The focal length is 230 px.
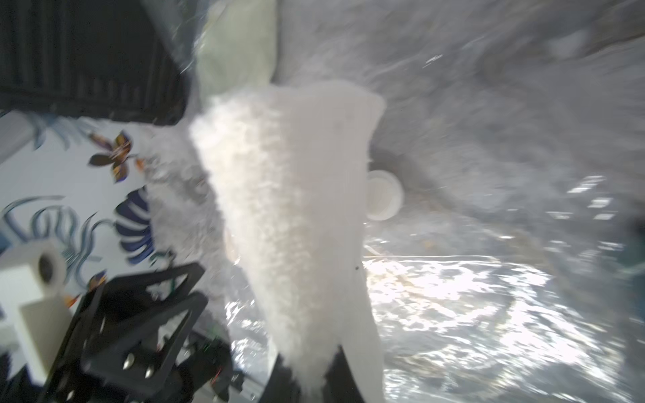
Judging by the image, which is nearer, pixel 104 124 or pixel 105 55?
pixel 105 55

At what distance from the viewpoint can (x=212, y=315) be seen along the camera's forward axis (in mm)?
488

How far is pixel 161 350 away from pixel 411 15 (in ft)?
1.284

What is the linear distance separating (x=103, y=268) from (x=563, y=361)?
2.979 feet

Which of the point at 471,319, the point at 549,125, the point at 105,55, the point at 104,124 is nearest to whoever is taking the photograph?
the point at 549,125

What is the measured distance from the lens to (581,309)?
0.630 ft

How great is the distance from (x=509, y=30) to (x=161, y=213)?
688 mm

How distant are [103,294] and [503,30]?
41.9 centimetres

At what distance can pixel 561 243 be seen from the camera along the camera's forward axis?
194mm

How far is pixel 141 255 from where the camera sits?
686 mm

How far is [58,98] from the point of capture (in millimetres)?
334

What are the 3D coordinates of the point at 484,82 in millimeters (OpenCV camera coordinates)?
(158, -102, 211)

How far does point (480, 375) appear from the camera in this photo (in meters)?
0.235

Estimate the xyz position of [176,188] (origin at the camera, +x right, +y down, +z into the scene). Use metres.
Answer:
(-0.317, -0.023, 0.514)

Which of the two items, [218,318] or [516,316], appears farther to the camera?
[218,318]

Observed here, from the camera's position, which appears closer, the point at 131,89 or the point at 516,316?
the point at 516,316

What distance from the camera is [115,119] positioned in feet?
1.357

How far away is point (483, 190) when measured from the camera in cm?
21.9

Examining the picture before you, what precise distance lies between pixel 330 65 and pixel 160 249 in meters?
0.585

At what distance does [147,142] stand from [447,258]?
2.219 feet

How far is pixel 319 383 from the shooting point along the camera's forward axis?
0.068m

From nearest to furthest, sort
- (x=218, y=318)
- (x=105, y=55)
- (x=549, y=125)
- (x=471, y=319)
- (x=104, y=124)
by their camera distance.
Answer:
1. (x=549, y=125)
2. (x=471, y=319)
3. (x=105, y=55)
4. (x=218, y=318)
5. (x=104, y=124)

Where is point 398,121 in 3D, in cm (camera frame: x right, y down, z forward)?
(9.3, -8.1, 25.3)
